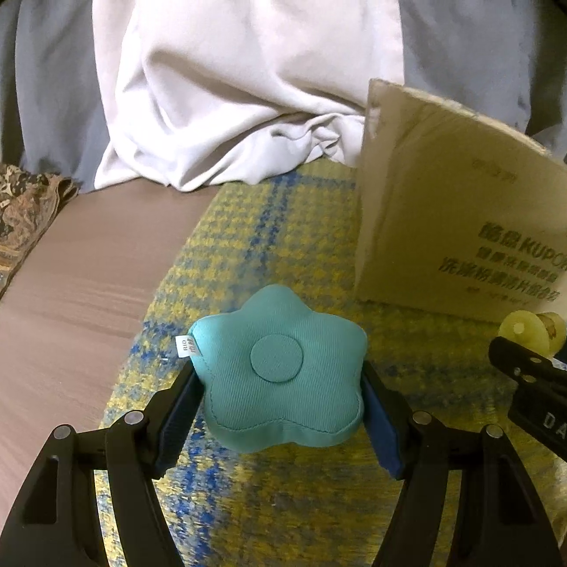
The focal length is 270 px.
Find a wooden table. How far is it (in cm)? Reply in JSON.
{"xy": [76, 279], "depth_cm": 23.4}
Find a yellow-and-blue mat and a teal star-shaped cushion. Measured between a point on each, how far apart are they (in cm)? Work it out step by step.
Yellow-and-blue mat: pixel (281, 231), depth ~ 26.3 cm
Teal star-shaped cushion: pixel (281, 371), depth ~ 9.9 cm
Offset in the image plane ~ 9.3 cm
Depth offset = 26.3 - 9.9 = 16.4 cm
Total distance = sqrt(offset in the image plane**2 + depth offset**2) = sqrt(9.3**2 + 16.4**2) = 18.9 cm
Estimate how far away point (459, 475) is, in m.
0.112
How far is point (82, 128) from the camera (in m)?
0.360
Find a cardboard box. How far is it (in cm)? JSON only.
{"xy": [468, 227], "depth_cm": 12.8}
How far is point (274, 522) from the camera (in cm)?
10.7
